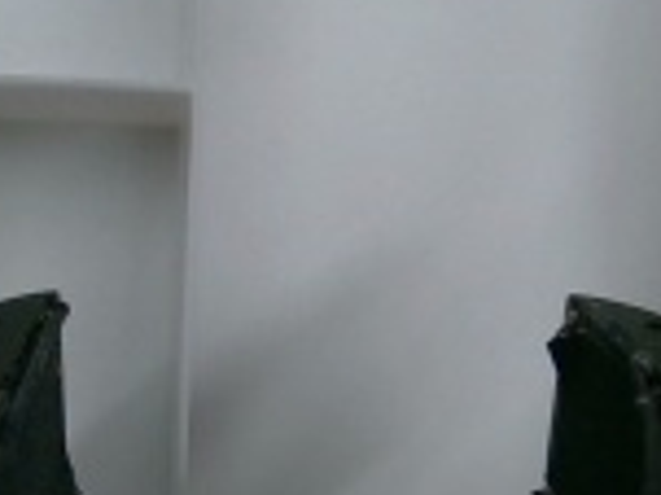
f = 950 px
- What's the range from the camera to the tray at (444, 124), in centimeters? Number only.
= 15.1
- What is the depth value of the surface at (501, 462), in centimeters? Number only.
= 15.3
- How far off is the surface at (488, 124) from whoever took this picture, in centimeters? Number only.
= 15.2
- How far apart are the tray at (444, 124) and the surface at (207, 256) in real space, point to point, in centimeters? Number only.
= 4.2
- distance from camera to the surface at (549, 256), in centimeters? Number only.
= 15.4
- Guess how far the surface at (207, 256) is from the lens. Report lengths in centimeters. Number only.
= 14.5
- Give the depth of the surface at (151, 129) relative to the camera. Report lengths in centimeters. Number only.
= 14.4
